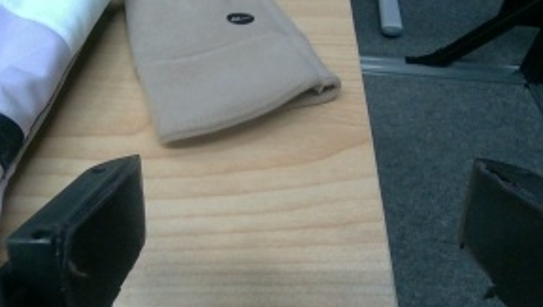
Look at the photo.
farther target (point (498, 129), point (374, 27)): point (374, 27)
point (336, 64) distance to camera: 8.4 in
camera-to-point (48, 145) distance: 6.5 in
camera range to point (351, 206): 5.9 in
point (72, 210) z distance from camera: 2.7 in
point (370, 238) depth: 5.5 in
